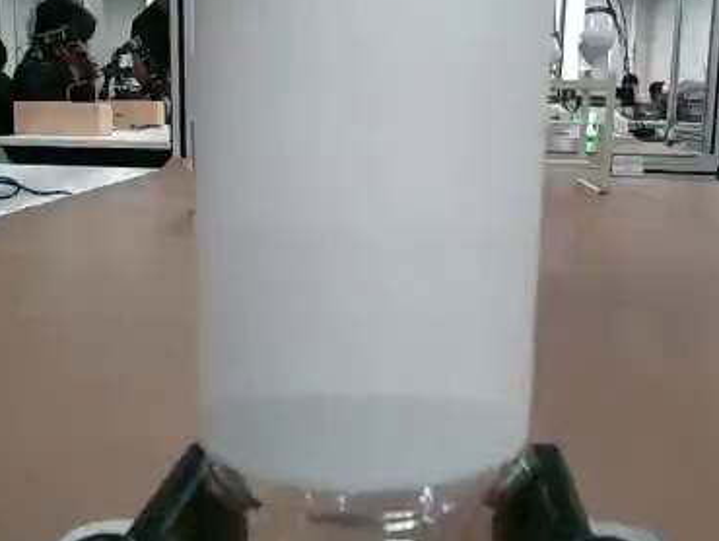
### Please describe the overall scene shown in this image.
A large whitish object with a clear, shiny lower part fills the centre of the view, between dark gripper fingers at the bottom. Behind it lies a broad brown surface. The background shows a bright indoor workspace with a pale table, light brown box-like items and various pieces of equipment.

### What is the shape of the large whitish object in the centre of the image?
The object appears to be cylindrical, with nearly straight sides and a curved lower edge.

### Pick the farther one: the spot at (622, 205) or the spot at (327, 187).
the spot at (622, 205)

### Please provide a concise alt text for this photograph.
A pale object is held between two dark gripper fingers above a brown surface in an indoor workspace.

### Does the point near (372, 123) lie beyond 6 centimeters of the camera? Answer yes or no.
yes

### Quick one: how much further out is the spot at (96, 483) than the spot at (513, 148)?
16.1 centimeters

### what is distance between the point near (372, 123) and the spot at (432, 150)
0.9 centimeters

